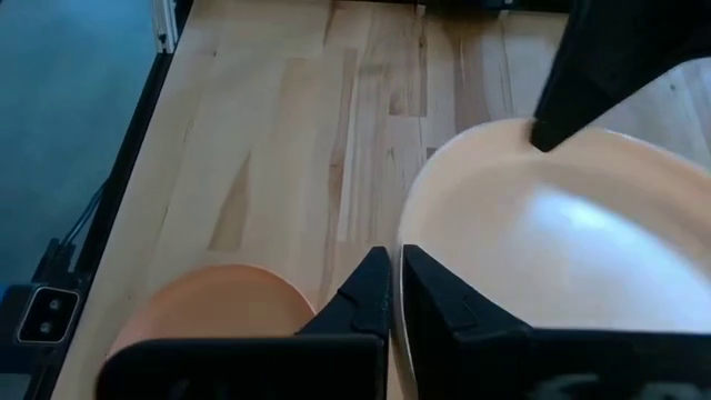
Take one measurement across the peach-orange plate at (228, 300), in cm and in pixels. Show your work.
Physical size ≈ 15.0 cm
Edge pixels: (133, 313), (301, 294)
Size in the image = √((301 - 133)² + (313 - 294)²) = 169 px
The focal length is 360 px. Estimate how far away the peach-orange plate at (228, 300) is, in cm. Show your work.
Depth = focal length · physical size / size in the image = 360 · 15.0 / 169 = 32.0 cm
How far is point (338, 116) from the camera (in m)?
0.414
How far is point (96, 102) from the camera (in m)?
0.420
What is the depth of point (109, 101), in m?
0.421
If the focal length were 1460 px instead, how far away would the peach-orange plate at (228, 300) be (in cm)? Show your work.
Depth = focal length · physical size / size in the image = 1460 · 15.0 / 169 = 129.6 cm
